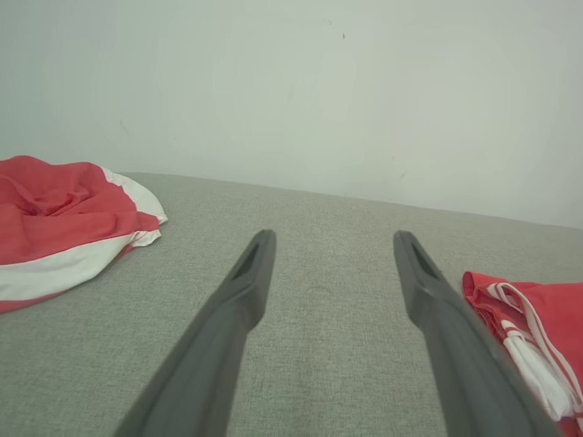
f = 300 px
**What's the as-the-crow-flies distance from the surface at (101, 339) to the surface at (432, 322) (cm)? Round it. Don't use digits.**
twenty-three centimetres

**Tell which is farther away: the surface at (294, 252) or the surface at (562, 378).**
the surface at (294, 252)

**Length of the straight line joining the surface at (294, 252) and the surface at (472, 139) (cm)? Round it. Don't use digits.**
fifty-four centimetres

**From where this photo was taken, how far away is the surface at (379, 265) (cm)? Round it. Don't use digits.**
thirty-one centimetres

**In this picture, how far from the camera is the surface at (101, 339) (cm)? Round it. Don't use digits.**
twenty-two centimetres

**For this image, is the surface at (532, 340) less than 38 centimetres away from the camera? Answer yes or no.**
yes

